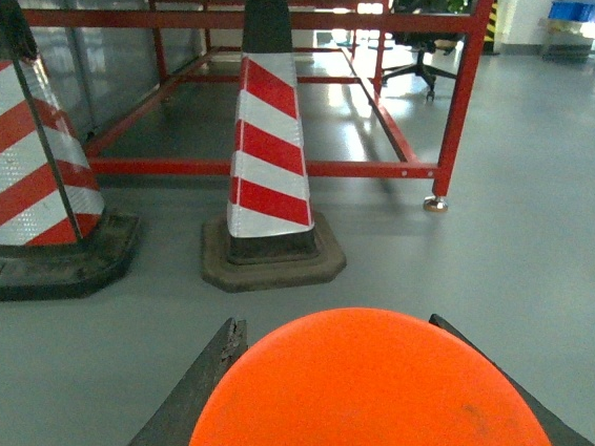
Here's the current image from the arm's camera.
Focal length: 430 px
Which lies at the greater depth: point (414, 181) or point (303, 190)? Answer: point (414, 181)
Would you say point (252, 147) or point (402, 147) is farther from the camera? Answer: point (402, 147)
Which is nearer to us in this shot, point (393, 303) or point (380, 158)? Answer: point (393, 303)
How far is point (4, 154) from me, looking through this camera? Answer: 89.8 cm
